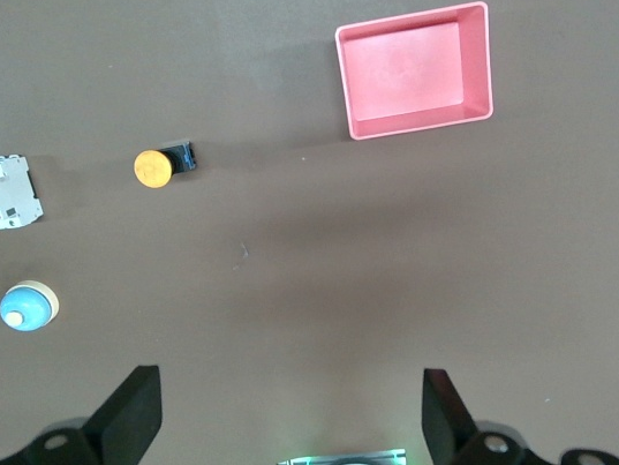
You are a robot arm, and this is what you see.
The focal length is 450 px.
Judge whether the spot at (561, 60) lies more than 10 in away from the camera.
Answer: Yep
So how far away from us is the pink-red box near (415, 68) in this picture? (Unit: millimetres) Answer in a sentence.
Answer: The estimated depth of the pink-red box near (415, 68) from the camera is 485 mm.
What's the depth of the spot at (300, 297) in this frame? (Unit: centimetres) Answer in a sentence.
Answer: The range from the camera to the spot at (300, 297) is 59.6 cm.
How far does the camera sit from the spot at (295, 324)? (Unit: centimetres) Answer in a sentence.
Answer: The spot at (295, 324) appears at a camera distance of 61.1 cm.
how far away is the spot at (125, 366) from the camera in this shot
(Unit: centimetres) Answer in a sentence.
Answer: In this image, the depth of the spot at (125, 366) is roughly 64.5 cm.
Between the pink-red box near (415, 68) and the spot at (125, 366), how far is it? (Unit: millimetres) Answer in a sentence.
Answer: distance from the spot at (125, 366) to the pink-red box near (415, 68) is roughly 554 mm
